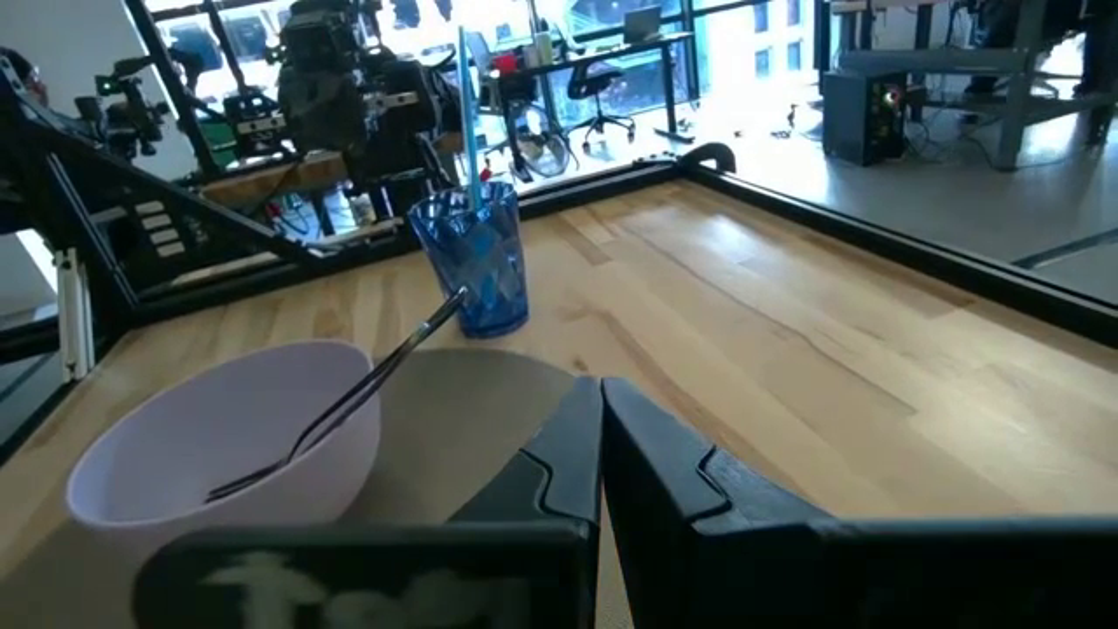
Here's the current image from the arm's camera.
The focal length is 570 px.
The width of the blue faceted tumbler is 7.0 cm.
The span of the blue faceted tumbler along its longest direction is 12.7 cm.
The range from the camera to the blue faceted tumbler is 43.4 cm.
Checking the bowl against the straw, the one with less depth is the bowl.
